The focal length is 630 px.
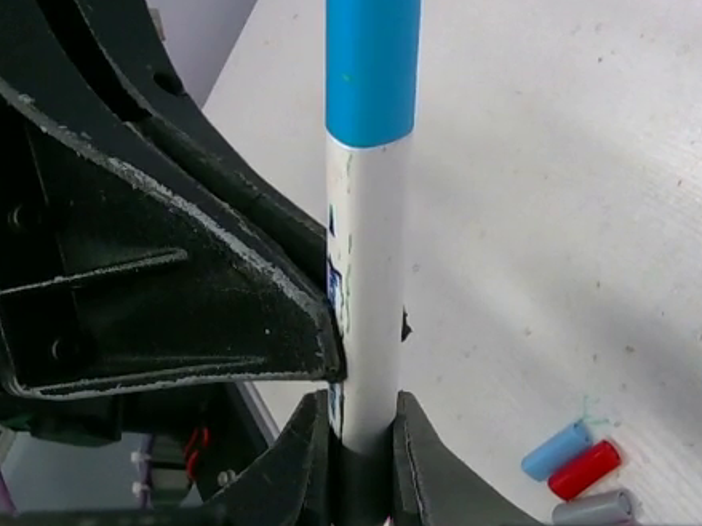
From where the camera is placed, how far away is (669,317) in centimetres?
25.4

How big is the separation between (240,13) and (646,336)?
528 mm

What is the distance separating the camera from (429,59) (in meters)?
0.404

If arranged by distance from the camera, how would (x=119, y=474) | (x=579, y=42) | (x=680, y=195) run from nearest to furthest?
(x=680, y=195), (x=579, y=42), (x=119, y=474)

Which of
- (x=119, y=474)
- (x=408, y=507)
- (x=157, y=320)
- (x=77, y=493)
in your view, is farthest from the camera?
(x=77, y=493)

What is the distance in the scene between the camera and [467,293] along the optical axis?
33.3 centimetres

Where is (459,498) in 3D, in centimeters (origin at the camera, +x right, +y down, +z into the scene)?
(1.4, 3.1, 8.1)

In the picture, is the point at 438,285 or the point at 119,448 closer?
the point at 438,285

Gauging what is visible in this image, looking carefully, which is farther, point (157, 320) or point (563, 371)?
point (563, 371)

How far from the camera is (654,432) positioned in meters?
0.245

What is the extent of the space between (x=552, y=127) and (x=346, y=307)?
0.260 m

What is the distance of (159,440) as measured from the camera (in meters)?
0.522

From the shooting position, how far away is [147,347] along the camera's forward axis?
0.130 meters

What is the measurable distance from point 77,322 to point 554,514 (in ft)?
0.693

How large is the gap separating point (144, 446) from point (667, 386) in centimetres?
42.6

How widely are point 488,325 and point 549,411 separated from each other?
56mm

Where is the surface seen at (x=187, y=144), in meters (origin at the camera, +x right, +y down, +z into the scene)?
(-0.032, -0.023, 0.127)

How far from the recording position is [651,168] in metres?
0.277

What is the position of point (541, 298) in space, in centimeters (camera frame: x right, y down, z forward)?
(9.2, 1.7, 30.0)

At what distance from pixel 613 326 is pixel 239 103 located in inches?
16.35

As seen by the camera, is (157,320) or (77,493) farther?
(77,493)

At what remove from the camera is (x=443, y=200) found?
1.190 feet

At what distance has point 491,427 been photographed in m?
0.301
